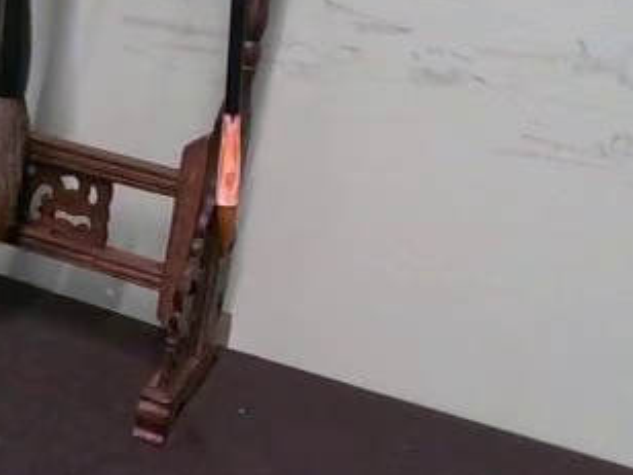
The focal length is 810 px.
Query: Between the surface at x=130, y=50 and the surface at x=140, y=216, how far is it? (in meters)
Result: 0.082m or so.
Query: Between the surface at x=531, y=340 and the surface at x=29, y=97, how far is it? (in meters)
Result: 0.279m or so.
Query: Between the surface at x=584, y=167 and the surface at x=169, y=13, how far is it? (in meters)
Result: 0.201m or so.
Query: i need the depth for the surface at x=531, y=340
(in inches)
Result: About 15.5in.
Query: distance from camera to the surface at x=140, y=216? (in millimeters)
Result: I'd estimate 410mm.
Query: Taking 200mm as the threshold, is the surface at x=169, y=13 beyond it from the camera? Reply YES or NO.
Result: YES
